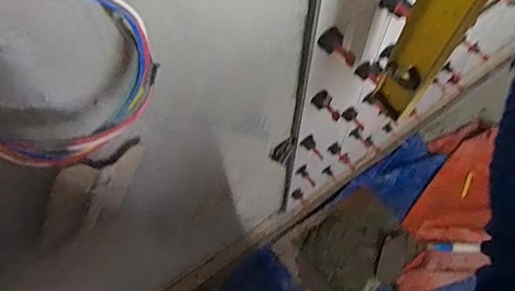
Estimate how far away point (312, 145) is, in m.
0.801
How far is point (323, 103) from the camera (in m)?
0.663
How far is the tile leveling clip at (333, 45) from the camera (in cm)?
53.4
